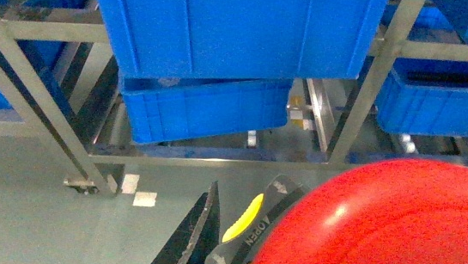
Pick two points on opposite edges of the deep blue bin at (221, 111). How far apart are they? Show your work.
Real span ~ 39.8 cm
Endpoints: (127, 110), (286, 112)
Span in the image = sqrt((286 - 127)**2 + (112 - 110)**2) = 159 px
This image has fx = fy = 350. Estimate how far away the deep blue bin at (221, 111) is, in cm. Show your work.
Distance from the camera = focal length * real span / span in the image = 350 * 39.8 / 159 = 87.6 cm
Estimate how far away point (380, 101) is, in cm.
98.9
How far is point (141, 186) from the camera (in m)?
1.11
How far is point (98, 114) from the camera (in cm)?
95.9
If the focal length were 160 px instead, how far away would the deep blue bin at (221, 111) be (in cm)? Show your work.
Distance from the camera = focal length * real span / span in the image = 160 * 39.8 / 159 = 40.1 cm
